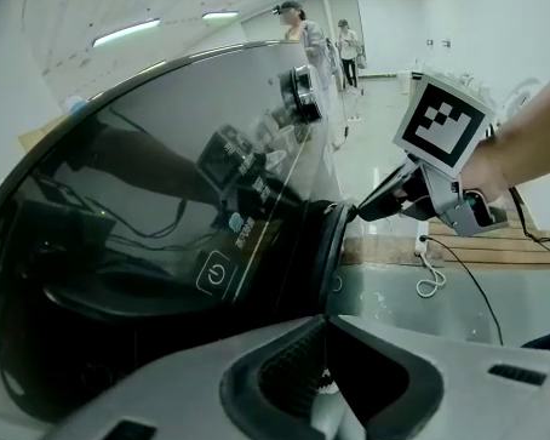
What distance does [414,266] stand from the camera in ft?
2.187

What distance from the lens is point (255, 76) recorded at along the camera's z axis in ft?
0.359

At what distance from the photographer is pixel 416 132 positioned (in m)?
0.118

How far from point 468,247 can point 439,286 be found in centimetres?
37.5

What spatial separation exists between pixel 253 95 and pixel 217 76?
0.155 feet

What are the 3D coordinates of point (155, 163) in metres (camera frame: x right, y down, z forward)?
(-0.044, -0.021, 0.063)

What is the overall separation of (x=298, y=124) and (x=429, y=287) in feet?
2.782

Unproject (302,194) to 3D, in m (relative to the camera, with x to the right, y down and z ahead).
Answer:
(0.024, -0.023, 0.160)

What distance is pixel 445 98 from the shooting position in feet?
0.288

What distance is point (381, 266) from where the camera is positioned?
74.2 centimetres

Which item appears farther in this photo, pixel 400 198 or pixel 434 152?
pixel 400 198

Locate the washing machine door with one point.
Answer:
(162,238)

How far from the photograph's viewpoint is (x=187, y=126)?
0.074 m

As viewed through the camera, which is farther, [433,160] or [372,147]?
[372,147]

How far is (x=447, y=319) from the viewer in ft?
1.516

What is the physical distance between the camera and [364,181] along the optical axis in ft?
4.953

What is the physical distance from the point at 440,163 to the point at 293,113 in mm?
141

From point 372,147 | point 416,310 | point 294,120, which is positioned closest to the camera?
point 294,120
